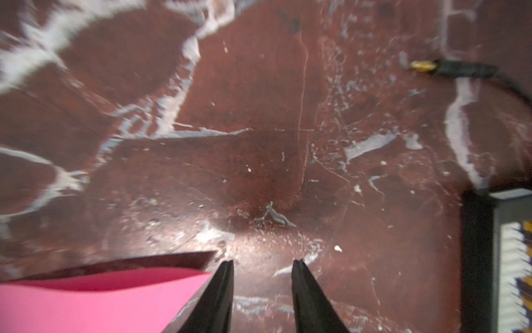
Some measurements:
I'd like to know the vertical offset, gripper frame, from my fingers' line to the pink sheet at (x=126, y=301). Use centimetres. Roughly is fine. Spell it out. Four centimetres down.
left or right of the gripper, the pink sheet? Left.
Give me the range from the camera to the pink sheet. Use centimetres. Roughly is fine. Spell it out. Twelve centimetres.
